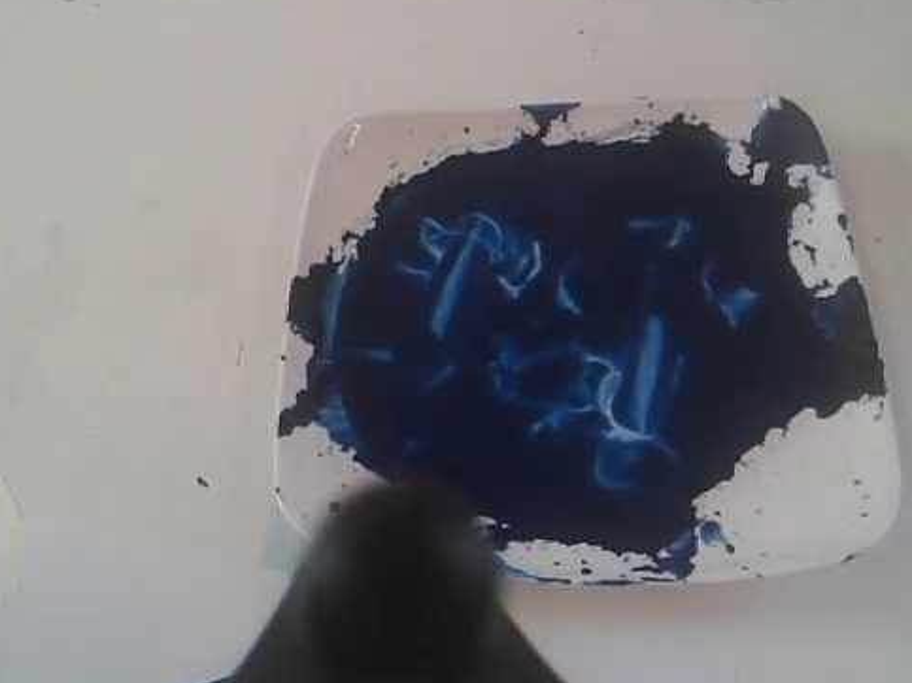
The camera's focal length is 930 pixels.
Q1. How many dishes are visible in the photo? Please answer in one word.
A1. One

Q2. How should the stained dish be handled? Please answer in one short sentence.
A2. Grasp it by a clean part of its rim and keep it level, in case the substance on it is still wet.

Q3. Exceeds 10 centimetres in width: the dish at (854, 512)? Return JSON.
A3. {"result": true}

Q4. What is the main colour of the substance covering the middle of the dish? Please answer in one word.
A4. Blue

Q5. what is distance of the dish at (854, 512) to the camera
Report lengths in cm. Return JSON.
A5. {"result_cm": 34.0}

